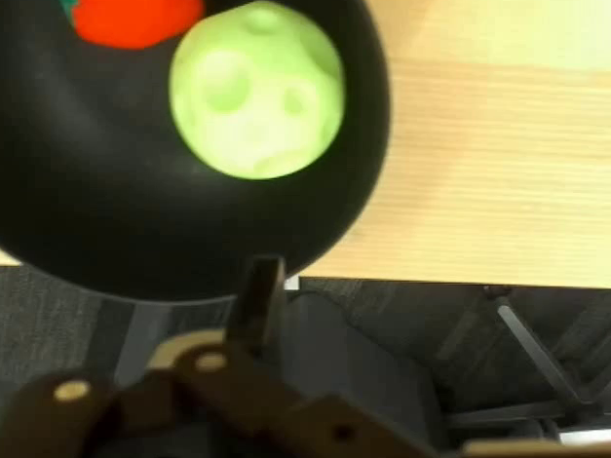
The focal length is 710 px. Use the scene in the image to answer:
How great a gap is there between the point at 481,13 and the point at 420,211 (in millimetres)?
101

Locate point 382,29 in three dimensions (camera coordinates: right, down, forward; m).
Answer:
(0.032, -0.082, 0.298)

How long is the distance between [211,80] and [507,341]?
1450 mm

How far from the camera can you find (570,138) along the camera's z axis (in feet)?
1.058

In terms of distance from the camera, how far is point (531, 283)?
37.3 centimetres

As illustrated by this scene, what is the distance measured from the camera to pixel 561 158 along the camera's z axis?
32.9 cm

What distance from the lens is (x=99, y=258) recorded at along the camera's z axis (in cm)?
31.0

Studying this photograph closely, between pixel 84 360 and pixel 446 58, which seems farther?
pixel 84 360

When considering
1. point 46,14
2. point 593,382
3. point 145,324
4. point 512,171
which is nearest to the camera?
point 46,14

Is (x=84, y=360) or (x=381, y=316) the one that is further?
(x=84, y=360)

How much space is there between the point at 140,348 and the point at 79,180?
3.424ft

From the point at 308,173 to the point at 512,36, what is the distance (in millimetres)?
103

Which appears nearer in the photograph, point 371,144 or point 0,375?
point 371,144

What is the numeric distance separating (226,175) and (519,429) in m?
1.372

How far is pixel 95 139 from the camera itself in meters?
0.322

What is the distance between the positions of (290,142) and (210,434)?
16.9 cm

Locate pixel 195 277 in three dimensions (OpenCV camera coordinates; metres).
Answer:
(-0.046, 0.021, 0.309)

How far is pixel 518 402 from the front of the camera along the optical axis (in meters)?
1.700

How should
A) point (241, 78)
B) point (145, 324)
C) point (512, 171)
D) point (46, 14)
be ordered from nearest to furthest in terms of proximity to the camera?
point (241, 78)
point (46, 14)
point (512, 171)
point (145, 324)

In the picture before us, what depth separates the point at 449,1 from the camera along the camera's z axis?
0.290 metres

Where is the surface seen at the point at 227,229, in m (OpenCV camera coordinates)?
(-0.034, 0.000, 0.322)

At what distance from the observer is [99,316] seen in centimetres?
161.6

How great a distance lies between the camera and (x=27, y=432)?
3.77 inches
